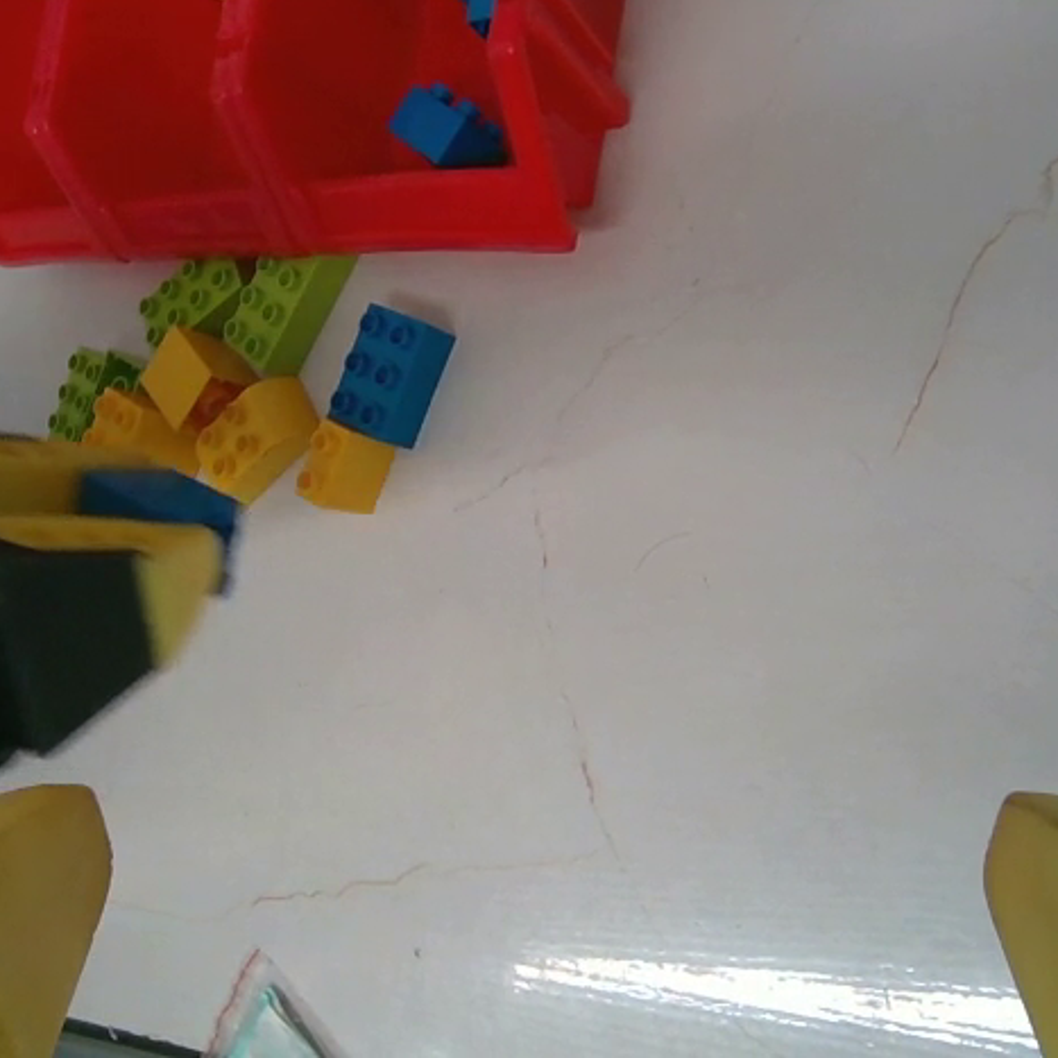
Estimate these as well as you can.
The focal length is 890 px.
To close the gap between the small blue lego at pixel column 395, row 365 and the blue brick at pixel column 168, row 497 by moving only the blue brick at pixel column 168, row 497, which way should the arm slide it in the image, right or left? Answer in JSON.
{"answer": "right"}
Would a robot that believes the blue brick at pixel column 168, row 497 is further left than the yellow lego at pixel column 345, row 470 in this view be mistaken? Answer in JSON.
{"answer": "no"}
To move the yellow lego at pixel column 345, row 470 away from the middle of the image, do I slide it left or right? Answer in JSON.
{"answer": "left"}
